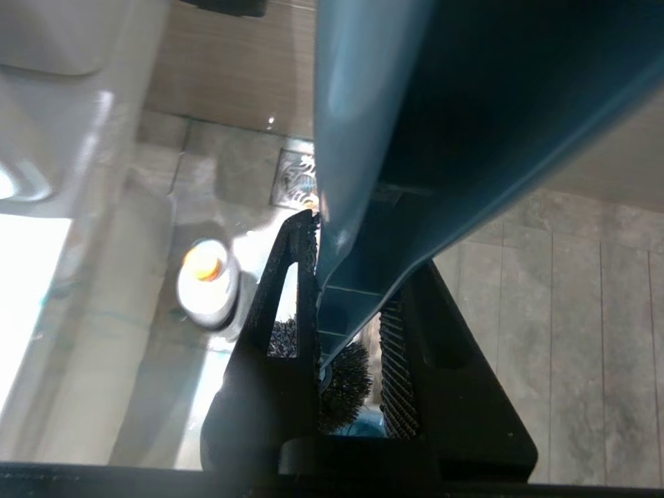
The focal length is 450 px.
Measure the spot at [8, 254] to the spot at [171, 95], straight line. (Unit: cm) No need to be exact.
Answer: The distance from the spot at [8, 254] to the spot at [171, 95] is 52 cm.
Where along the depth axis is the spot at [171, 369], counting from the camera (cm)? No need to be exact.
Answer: The spot at [171, 369] is at a depth of 63 cm.
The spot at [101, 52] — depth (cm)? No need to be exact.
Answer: The spot at [101, 52] appears at a camera distance of 23 cm.
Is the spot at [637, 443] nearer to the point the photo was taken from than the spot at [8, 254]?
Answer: No
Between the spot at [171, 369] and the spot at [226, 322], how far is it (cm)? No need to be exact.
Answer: Measured in 3D, the distance from the spot at [226, 322] to the spot at [171, 369] is 18 cm.
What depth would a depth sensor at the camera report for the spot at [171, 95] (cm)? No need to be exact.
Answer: In camera coordinates, the spot at [171, 95] has a depth of 69 cm.
